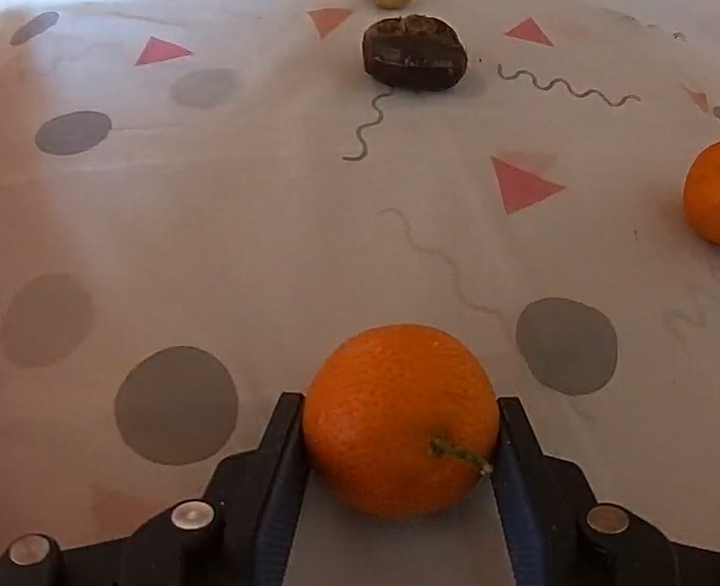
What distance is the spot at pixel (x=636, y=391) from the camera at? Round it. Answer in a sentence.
The spot at pixel (x=636, y=391) has a depth from the camera of 13 centimeters.
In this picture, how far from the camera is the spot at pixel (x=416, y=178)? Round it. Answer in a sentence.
Along the camera's viewing axis, the spot at pixel (x=416, y=178) is 18 centimeters out.
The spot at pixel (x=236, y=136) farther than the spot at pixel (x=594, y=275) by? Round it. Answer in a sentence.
Compared with the spot at pixel (x=594, y=275), the spot at pixel (x=236, y=136) is farther from the lens by 3 centimeters.
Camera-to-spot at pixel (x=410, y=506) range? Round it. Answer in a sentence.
The spot at pixel (x=410, y=506) appears at a camera distance of 10 centimeters.
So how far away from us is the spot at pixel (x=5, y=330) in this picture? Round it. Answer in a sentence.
The camera is separated from the spot at pixel (x=5, y=330) by 13 centimeters.
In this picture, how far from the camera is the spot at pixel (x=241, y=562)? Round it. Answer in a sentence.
Relative to the camera, the spot at pixel (x=241, y=562) sits at a depth of 7 centimeters.
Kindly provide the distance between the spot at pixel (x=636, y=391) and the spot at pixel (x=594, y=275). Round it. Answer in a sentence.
The real-world distance between the spot at pixel (x=636, y=391) and the spot at pixel (x=594, y=275) is approximately 4 centimeters.
